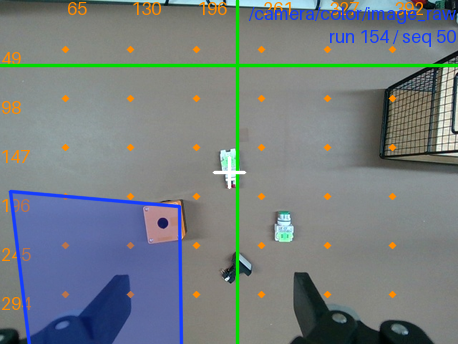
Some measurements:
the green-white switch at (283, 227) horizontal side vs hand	right
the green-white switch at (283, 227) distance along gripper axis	424 mm
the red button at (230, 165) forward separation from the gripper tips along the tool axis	438 mm
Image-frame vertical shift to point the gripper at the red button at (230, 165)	up
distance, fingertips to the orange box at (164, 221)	417 mm
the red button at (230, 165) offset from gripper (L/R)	right: 7 mm
